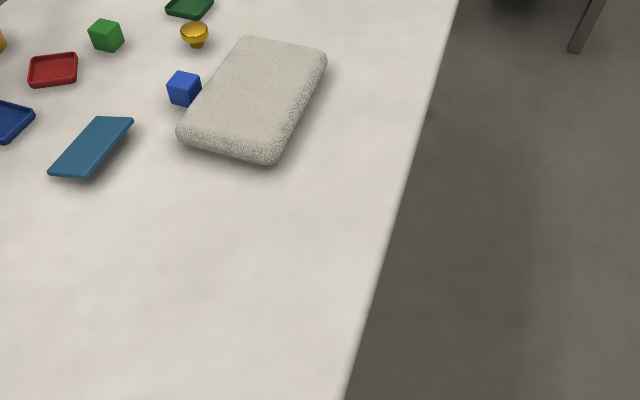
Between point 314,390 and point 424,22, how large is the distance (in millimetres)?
880

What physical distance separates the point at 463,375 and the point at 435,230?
1.753ft

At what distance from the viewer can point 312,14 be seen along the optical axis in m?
1.159

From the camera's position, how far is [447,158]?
80.32 inches

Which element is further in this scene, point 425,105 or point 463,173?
point 463,173

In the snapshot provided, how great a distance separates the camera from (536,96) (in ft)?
7.528

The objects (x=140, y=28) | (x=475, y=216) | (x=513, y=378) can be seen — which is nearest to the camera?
(x=140, y=28)

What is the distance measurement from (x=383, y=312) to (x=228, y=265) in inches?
38.51

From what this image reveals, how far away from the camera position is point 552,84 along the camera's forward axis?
7.713 feet

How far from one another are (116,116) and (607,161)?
6.392 feet

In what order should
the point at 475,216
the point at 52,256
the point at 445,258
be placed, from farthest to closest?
the point at 475,216 > the point at 445,258 > the point at 52,256

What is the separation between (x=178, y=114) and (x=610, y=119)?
2042 millimetres

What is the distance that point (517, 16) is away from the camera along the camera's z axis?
270.8 centimetres

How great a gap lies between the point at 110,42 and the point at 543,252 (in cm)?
154.4

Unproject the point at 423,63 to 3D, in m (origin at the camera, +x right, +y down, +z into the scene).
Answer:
(0.223, -0.295, 1.051)

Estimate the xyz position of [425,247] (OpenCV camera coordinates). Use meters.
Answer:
(0.383, 0.172, 1.769)

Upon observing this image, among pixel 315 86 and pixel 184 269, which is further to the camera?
pixel 315 86

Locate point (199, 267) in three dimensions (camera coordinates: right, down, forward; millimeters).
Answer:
(-182, 102, 735)

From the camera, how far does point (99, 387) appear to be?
62.5cm

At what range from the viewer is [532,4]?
2.787m

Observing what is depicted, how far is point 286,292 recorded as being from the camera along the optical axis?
712 millimetres

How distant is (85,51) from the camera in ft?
3.460

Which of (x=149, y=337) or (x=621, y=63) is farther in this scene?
(x=621, y=63)
